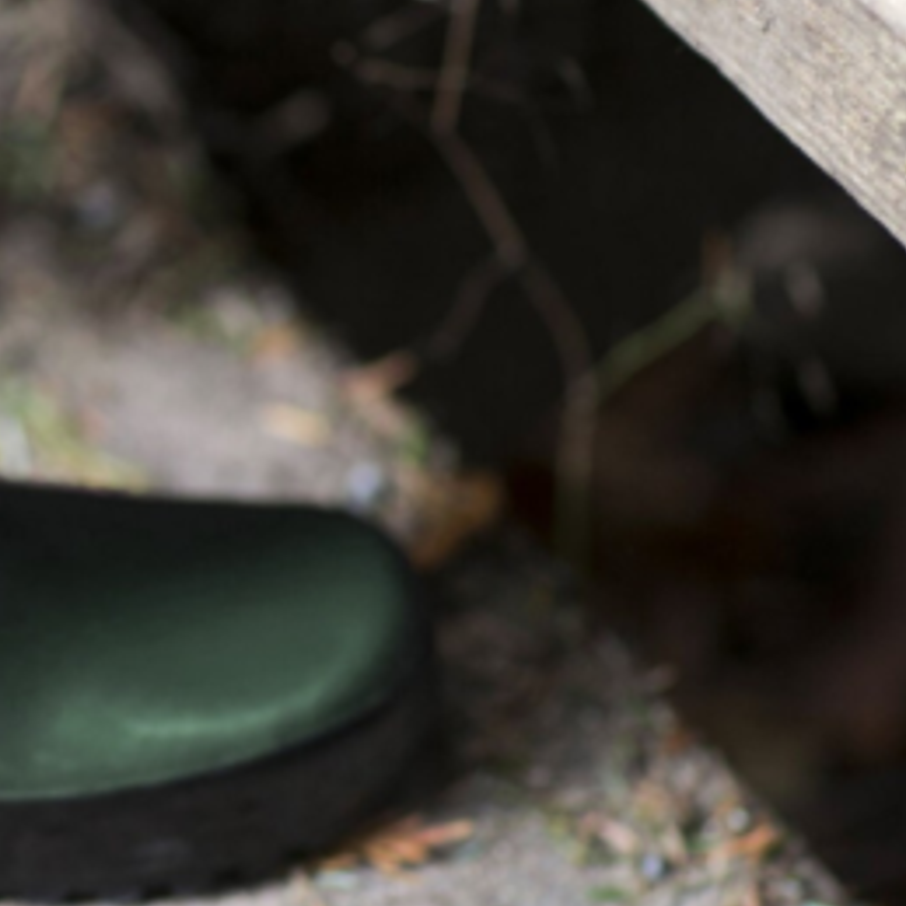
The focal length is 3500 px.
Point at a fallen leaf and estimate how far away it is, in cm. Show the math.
Position in the image: (407, 844)
Endpoints: (330, 862), (470, 827)
Span in pixels = sqrt((470 - 330)^2 + (862 - 827)^2) = 144 px
Actual span ≈ 2.8 cm
Depth = focal length * actual span / span in pixels = 3500 * 2.8 / 144 = 68.1 cm
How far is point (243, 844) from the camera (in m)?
0.650
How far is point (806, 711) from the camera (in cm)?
84.4
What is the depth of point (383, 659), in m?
0.657
